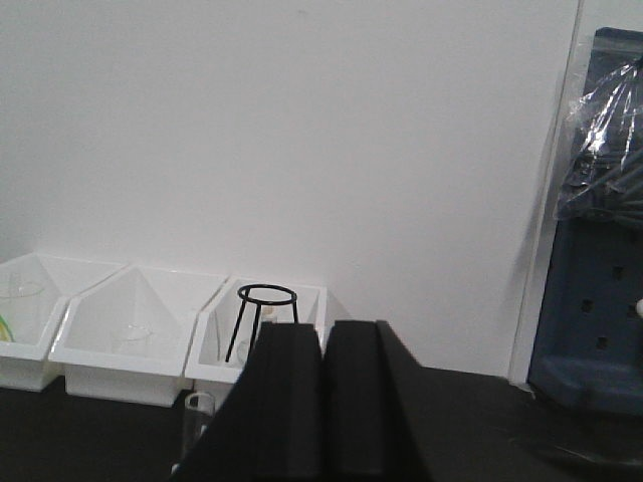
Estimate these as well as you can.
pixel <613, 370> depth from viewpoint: 75.0 centimetres.
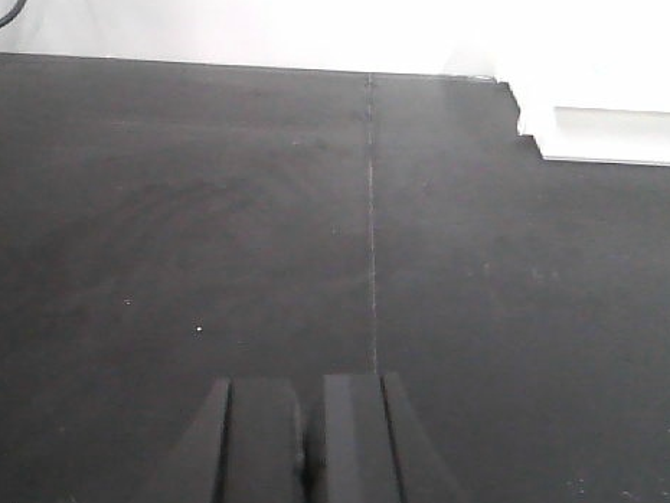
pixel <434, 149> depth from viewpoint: 58.8 centimetres.
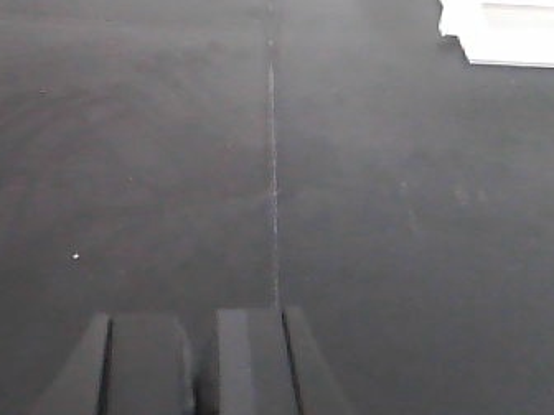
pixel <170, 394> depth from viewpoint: 9.5 centimetres.
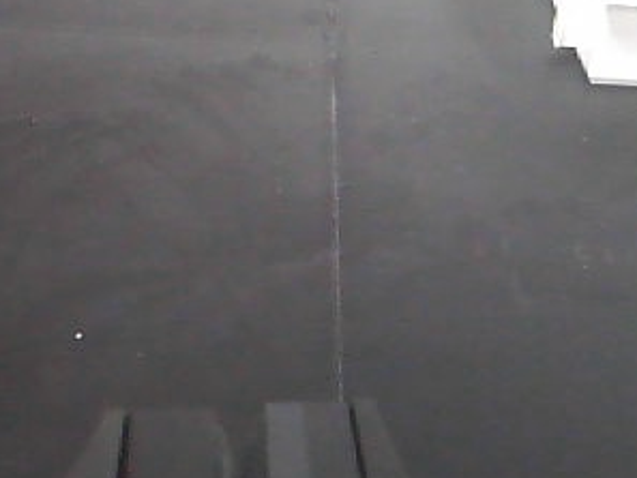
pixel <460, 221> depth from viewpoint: 45.4 centimetres.
